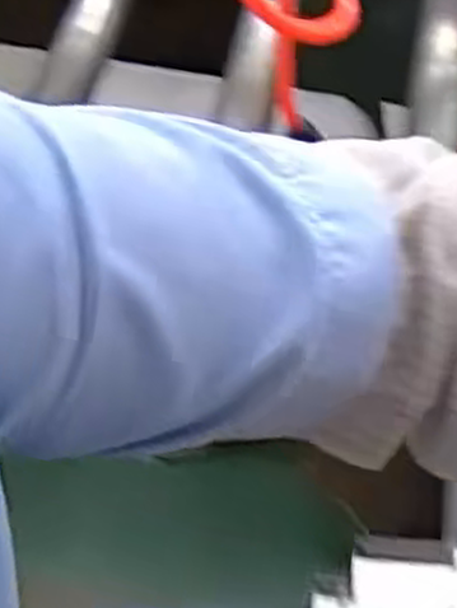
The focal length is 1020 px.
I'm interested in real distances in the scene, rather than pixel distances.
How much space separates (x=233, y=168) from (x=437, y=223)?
6.1 cm

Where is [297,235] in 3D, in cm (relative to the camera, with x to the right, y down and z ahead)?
(1.9, -1.9, 27.6)

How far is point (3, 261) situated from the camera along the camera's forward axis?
243mm

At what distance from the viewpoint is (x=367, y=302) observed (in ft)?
0.916

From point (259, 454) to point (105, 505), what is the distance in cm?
21.4

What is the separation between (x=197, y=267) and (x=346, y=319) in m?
0.043

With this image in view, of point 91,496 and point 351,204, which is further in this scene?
point 91,496

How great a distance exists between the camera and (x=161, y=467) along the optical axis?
4.542ft

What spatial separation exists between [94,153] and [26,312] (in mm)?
46

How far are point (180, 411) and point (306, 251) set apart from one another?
5.4cm

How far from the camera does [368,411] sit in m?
0.304

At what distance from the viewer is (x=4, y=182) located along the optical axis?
0.791ft

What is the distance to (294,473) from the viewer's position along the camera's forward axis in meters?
1.336

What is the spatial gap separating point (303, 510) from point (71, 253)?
3.669ft

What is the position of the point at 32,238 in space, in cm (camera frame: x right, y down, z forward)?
(-4.6, -1.6, 24.1)

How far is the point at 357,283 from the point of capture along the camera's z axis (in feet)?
0.914

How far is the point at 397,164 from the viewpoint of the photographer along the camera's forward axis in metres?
0.300

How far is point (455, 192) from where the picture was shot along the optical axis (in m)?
0.293

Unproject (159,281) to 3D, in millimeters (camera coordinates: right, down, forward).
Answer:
(-18, -6, 263)
